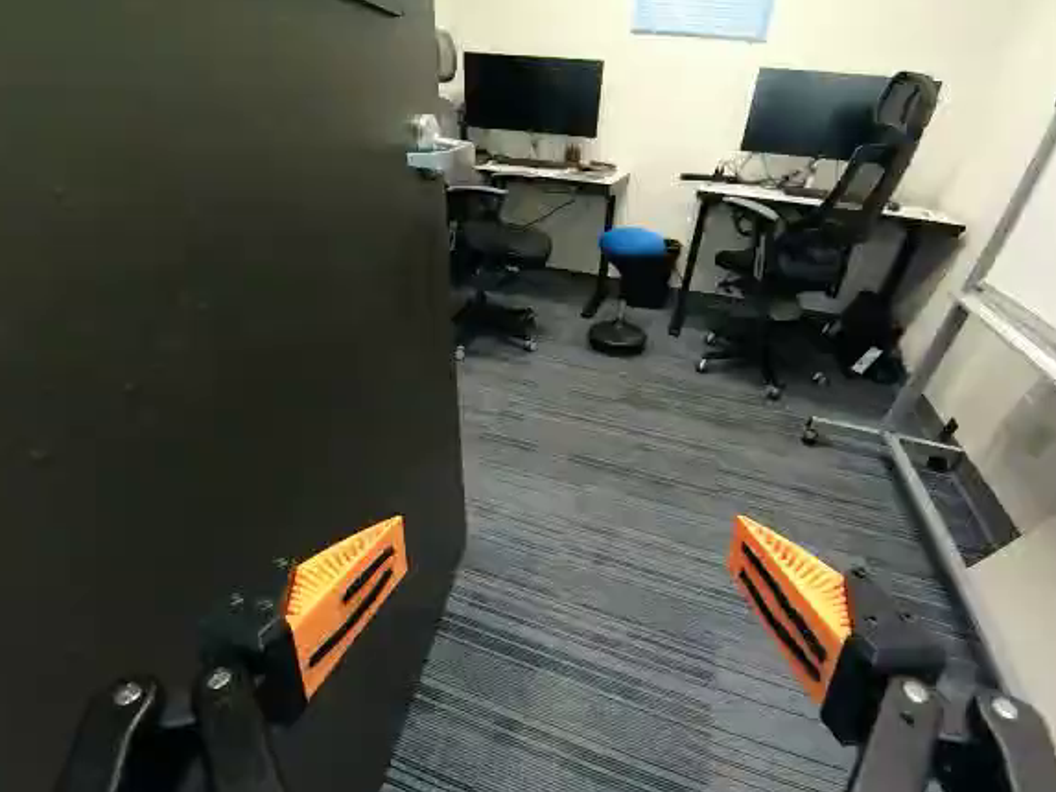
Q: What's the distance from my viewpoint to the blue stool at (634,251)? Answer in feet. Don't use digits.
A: seven feet
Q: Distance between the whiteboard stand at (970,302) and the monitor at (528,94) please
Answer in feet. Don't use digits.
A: eight feet
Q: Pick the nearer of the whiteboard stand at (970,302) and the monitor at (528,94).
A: the whiteboard stand
